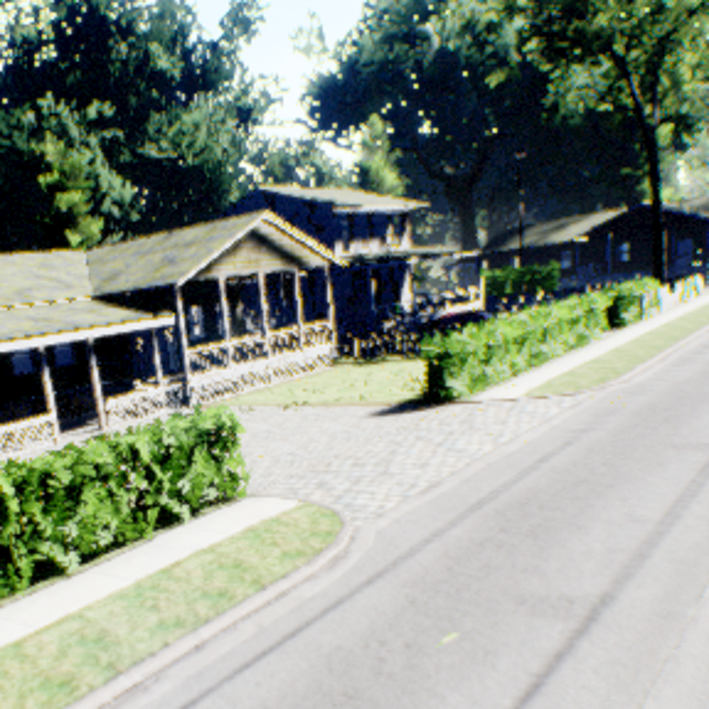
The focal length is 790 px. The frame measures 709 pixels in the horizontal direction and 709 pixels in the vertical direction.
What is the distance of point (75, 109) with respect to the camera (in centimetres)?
6123

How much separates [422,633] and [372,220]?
4901cm

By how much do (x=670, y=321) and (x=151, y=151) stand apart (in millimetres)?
39034

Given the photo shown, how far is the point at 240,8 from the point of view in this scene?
6826 cm

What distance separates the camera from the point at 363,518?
13.0m

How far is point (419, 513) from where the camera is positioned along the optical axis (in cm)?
1303

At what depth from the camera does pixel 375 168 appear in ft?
278

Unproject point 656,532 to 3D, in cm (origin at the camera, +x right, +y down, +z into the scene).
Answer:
(393, 248, 1136)

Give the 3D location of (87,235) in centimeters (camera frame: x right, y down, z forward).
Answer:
(-1879, -826, 5464)

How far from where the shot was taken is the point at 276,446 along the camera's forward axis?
19.8 meters

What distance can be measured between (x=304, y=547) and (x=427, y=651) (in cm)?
362

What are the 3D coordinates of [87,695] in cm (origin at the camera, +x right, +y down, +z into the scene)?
(-266, 342, 716)

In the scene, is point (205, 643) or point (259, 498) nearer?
point (205, 643)

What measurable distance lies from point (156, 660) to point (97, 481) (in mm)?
4354

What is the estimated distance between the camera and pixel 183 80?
2654 inches

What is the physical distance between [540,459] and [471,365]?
8334 mm

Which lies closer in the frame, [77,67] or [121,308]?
[121,308]

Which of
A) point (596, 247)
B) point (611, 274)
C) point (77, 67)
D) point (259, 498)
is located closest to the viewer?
point (259, 498)

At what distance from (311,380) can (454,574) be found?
75.7 ft

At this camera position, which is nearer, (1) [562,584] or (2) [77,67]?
(1) [562,584]

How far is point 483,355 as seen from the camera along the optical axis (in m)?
25.4

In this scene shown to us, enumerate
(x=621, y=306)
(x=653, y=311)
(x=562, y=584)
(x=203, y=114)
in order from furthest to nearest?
(x=203, y=114)
(x=653, y=311)
(x=621, y=306)
(x=562, y=584)

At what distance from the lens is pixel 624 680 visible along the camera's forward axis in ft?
24.3
